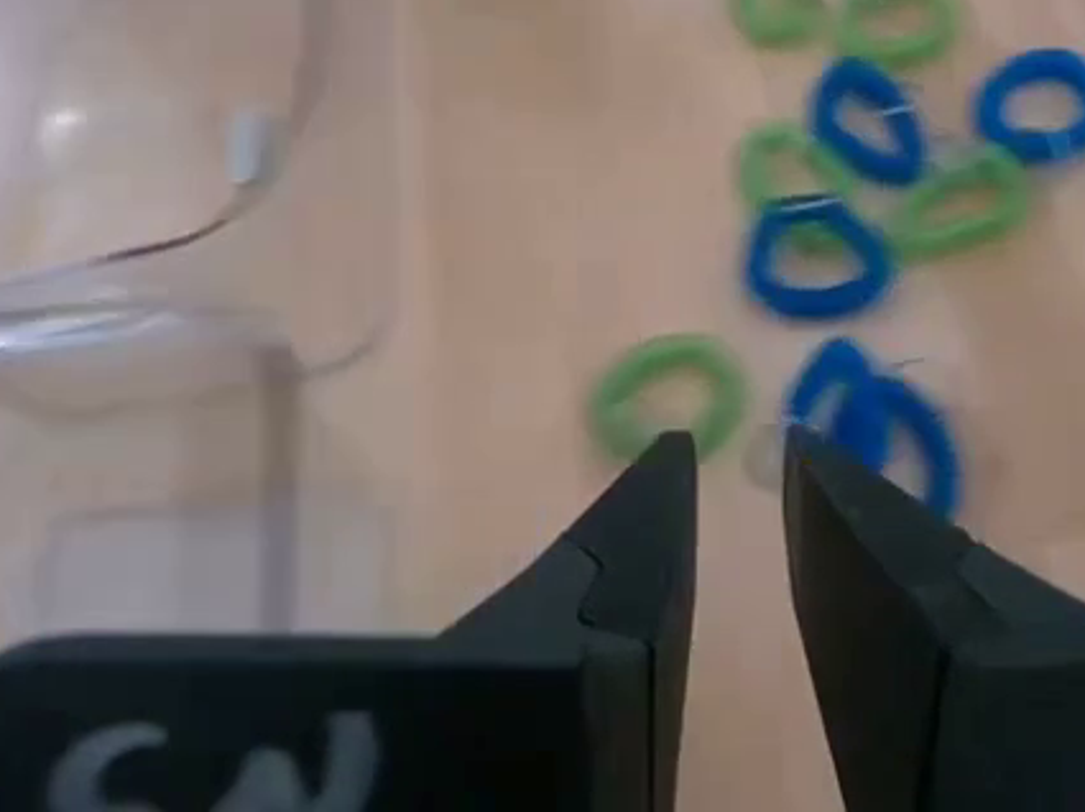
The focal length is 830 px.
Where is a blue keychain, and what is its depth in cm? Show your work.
Pixel: (853, 80)
Opposite edges: (820, 82), (924, 164)
Size in the image = √((924 - 820)² + (164 - 82)²) = 132 px
Actual size ≈ 5.4 cm
Distance from the camera = focal length · actual size / size in the image = 830 · 5.4 / 132 = 34.0 cm
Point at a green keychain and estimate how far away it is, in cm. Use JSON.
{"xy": [779, 11], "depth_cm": 35.3}
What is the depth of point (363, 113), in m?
0.35
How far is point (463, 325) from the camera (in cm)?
30.8
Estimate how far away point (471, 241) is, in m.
0.32
